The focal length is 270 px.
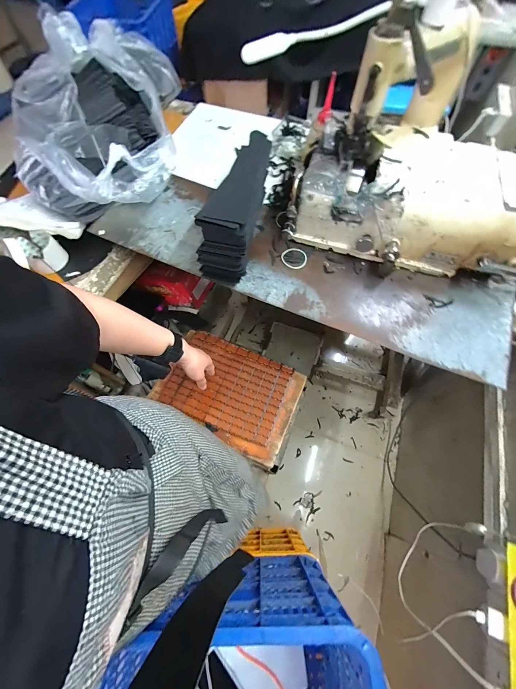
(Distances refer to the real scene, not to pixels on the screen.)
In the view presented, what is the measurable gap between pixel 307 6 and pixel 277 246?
5.333 ft

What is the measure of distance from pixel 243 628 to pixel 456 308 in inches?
25.65

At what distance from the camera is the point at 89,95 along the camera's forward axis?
61.3cm

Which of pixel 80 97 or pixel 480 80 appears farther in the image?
pixel 480 80

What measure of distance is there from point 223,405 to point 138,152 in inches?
23.57

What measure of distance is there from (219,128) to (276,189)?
32.2cm

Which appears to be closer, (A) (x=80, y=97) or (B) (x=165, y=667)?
(B) (x=165, y=667)

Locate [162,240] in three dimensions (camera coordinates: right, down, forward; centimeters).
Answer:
(-22.0, -23.9, 61.8)

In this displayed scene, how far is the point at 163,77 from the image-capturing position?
0.914 meters

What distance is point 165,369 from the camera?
51.1cm

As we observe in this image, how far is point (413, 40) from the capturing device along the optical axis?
0.380 metres

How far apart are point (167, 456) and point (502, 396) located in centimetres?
83.3

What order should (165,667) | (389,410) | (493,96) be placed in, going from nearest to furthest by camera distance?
1. (165,667)
2. (389,410)
3. (493,96)

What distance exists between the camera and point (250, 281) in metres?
0.569

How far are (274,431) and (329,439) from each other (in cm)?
62.3

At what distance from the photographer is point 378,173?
1.650ft

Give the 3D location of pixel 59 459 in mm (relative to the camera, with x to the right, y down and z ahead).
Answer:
(-117, 68, 158)

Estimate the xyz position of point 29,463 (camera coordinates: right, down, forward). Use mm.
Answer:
(-121, 63, 141)

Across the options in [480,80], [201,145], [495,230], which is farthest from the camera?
[480,80]

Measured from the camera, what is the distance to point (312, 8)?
52.54 inches

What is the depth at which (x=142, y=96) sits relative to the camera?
734mm

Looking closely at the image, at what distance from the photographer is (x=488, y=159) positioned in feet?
1.684

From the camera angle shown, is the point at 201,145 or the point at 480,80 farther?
the point at 480,80
